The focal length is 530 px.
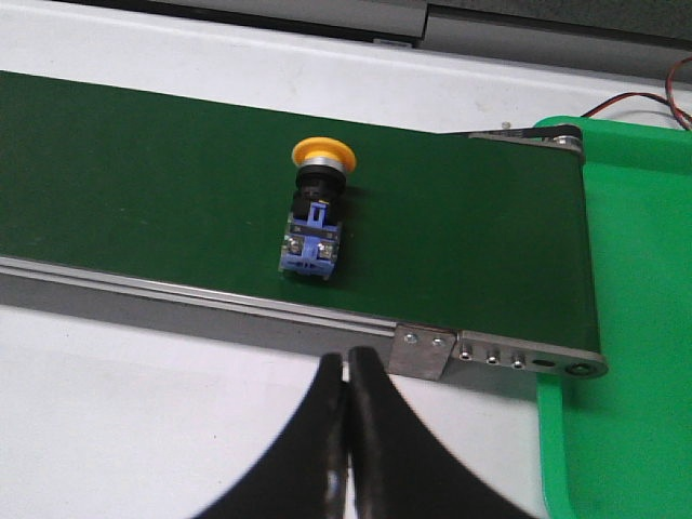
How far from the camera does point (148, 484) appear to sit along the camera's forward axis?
0.314 meters

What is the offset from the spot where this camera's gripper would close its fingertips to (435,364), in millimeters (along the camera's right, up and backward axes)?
(54, -41, -213)

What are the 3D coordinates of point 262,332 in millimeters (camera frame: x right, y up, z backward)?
(-55, -59, -365)

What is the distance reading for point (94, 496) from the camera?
1.017 feet

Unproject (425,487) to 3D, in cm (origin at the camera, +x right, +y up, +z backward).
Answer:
(1.0, -2.9, -6.5)

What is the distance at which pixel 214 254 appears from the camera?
0.314 meters

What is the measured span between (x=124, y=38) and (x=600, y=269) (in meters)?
0.480

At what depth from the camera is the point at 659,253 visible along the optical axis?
0.410 m

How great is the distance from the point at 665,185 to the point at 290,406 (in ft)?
1.168

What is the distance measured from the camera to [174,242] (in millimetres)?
317

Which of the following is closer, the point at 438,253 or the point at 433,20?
the point at 438,253

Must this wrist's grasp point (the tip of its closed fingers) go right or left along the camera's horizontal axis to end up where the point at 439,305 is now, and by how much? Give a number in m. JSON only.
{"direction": "right", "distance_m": 0.052}

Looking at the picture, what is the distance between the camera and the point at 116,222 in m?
0.322

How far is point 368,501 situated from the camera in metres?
0.074

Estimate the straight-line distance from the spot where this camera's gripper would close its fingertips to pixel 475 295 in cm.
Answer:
20.3

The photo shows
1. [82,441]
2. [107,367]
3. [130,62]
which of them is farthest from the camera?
[130,62]

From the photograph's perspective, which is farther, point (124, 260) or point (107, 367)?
point (107, 367)

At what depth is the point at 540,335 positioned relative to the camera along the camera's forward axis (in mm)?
294

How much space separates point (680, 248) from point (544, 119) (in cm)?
14.5

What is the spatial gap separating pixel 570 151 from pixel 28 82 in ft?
1.260

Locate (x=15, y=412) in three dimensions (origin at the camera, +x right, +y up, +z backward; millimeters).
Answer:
(-203, -103, -334)

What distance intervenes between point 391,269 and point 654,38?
379mm

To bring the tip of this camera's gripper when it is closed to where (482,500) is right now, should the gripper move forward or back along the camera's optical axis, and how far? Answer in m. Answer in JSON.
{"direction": "back", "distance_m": 0.054}

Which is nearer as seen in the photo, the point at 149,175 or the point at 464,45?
the point at 149,175

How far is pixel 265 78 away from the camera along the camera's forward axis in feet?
1.655

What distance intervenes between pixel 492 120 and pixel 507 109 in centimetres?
2.2

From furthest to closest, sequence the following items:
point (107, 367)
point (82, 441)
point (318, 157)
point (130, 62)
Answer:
point (130, 62) → point (107, 367) → point (82, 441) → point (318, 157)
